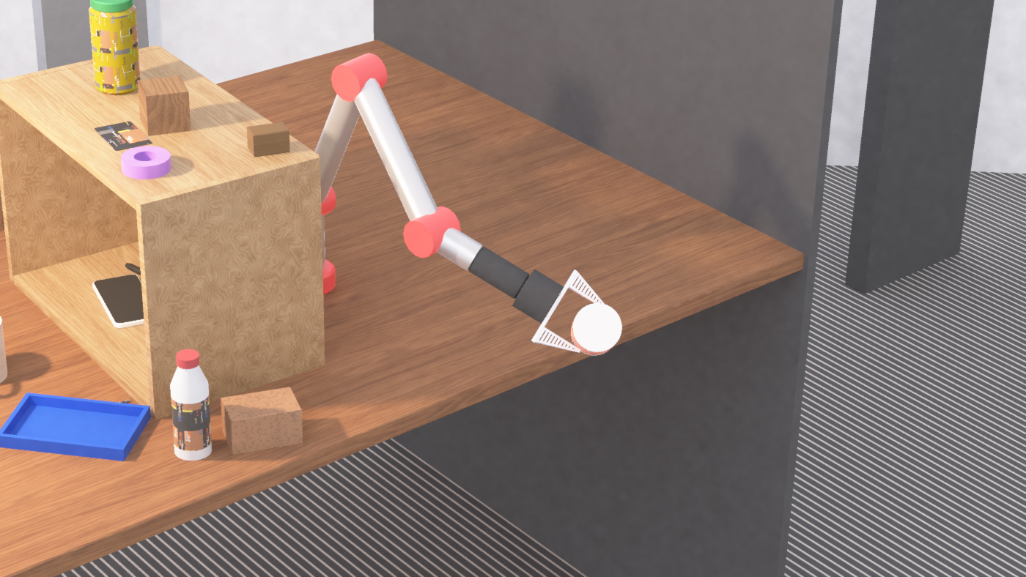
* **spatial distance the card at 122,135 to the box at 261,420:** 0.46 m
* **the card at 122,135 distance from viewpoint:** 2.94 m
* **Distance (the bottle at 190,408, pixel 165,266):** 0.19 m
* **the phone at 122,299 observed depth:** 3.16 m
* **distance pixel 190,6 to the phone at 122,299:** 2.71 m
